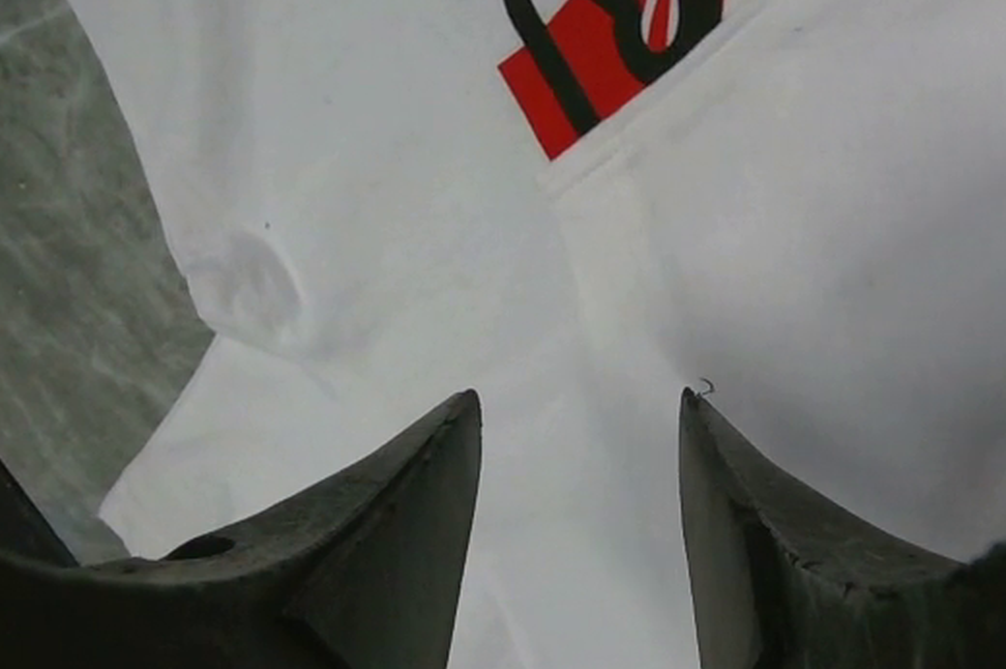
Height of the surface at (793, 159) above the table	0.0 centimeters
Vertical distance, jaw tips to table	6.0 centimeters
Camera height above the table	18.5 centimeters
